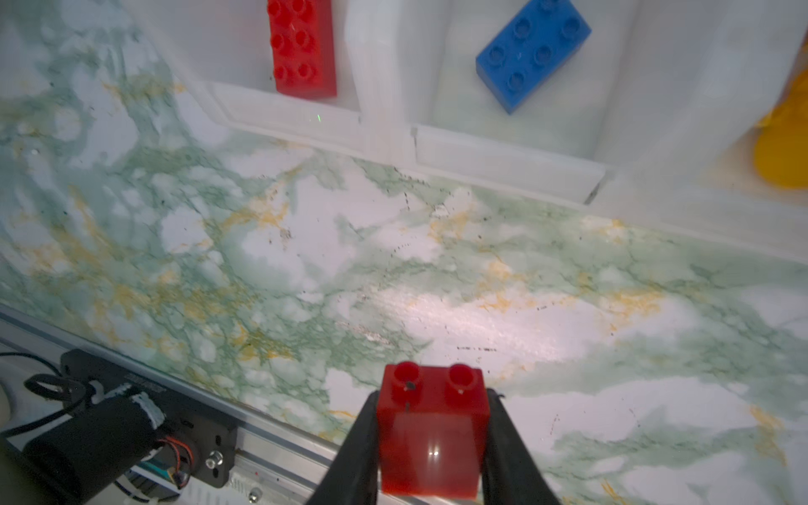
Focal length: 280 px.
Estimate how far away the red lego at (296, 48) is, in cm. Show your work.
Actual span: about 3.5 cm
Endpoints: (273, 50), (333, 46)
Apparent span = sqrt((333 - 273)^2 + (50 - 46)^2) = 60 px
Depth = focal length * actual span / apparent span = 280 * 3.5 / 60 = 16.3 cm
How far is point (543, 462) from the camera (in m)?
0.206
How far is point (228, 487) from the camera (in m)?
0.272
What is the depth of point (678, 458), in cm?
18.6
